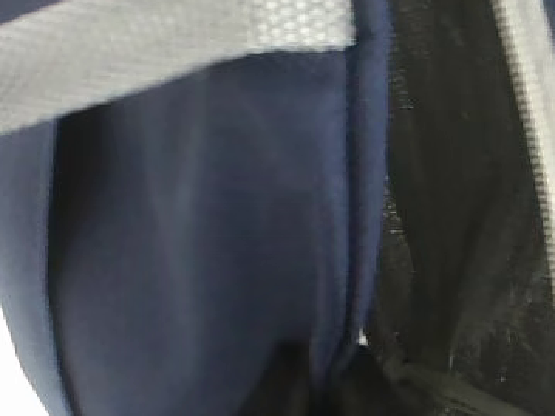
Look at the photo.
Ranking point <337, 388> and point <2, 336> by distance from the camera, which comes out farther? Point <2, 336>.
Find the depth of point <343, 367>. 109 millimetres.
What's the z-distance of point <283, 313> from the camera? 118 millimetres.
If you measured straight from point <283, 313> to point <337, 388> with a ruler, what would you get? 18 millimetres.
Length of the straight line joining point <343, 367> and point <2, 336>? 209 millimetres.
